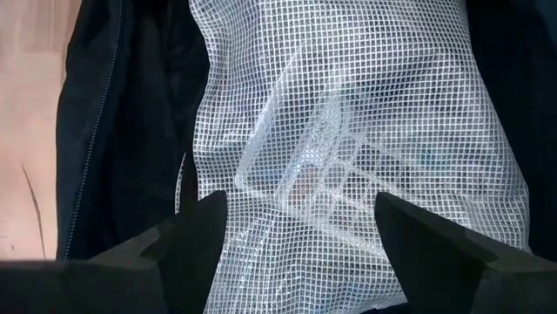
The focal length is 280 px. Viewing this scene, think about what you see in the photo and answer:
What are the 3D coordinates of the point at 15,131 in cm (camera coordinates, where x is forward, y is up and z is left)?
(21.7, 2.0, 20.4)

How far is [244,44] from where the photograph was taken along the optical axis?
0.158m

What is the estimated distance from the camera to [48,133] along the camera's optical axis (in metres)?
0.218

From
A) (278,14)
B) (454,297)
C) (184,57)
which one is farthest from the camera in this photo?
(184,57)

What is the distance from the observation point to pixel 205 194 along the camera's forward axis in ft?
0.554

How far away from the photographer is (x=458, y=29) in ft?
0.534

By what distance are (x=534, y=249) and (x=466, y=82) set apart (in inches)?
4.30

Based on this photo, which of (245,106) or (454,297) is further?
(245,106)

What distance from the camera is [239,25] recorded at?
0.160 m

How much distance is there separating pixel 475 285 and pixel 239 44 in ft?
0.494

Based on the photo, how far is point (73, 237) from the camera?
14.1 cm

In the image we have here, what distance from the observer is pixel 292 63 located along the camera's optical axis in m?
0.153

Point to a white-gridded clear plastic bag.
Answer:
(349, 131)

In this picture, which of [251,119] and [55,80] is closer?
[251,119]

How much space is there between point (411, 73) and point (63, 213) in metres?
0.204

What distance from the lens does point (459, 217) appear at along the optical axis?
153mm

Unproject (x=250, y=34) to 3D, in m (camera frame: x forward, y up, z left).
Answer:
(0.156, 0.068, 0.015)

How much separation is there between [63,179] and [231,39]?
0.402ft
